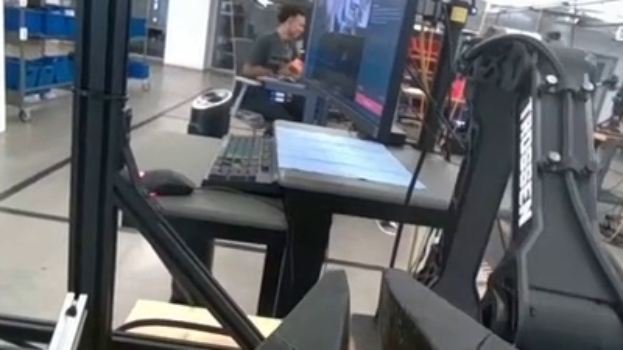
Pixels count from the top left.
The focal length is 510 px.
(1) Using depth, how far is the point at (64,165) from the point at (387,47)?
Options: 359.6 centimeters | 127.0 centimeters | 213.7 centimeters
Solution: 359.6 centimeters
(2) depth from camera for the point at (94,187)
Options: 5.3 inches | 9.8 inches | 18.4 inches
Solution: 18.4 inches
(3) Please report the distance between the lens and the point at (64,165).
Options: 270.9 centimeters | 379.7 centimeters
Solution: 379.7 centimeters
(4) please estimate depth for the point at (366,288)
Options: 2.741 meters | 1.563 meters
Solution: 2.741 meters
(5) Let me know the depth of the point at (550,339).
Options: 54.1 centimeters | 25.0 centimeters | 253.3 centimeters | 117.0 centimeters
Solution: 25.0 centimeters
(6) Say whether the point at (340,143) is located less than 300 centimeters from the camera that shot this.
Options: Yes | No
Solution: Yes
